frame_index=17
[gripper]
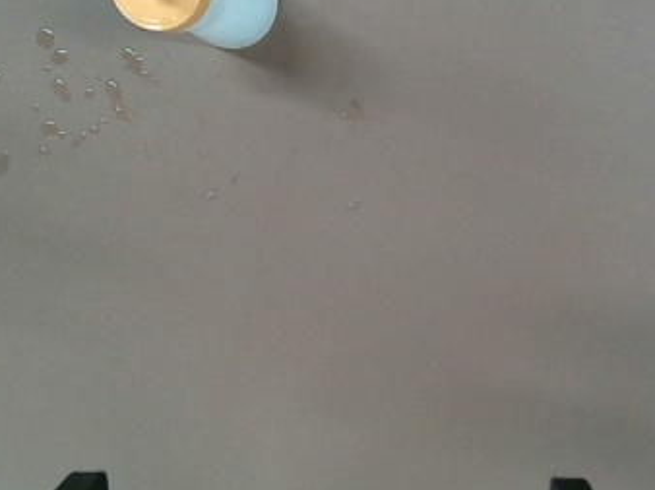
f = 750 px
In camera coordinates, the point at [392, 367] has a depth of 62 centimeters.
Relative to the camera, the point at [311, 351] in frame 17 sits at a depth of 62 centimeters.
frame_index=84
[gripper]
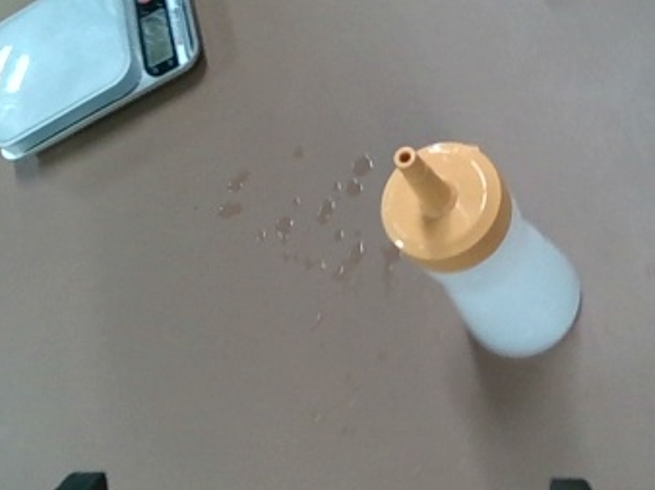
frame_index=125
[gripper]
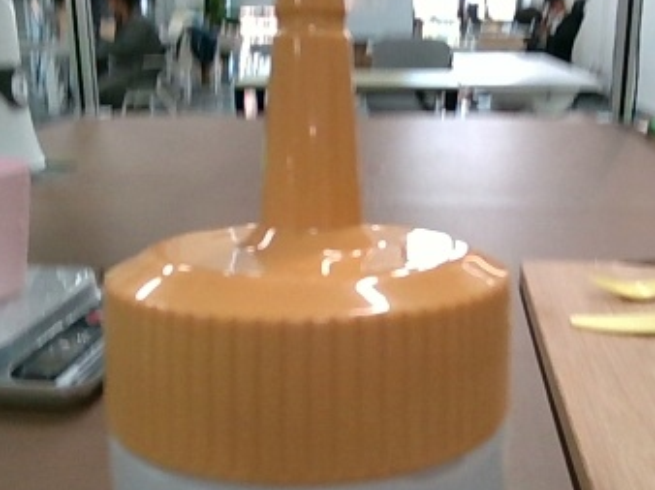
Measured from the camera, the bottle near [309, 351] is 8 centimeters away.
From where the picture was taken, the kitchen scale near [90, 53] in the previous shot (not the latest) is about 64 centimeters away.
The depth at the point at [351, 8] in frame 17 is 55 centimeters.
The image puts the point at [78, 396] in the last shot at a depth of 43 centimeters.
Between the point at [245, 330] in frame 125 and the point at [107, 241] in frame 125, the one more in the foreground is the point at [245, 330] in frame 125.
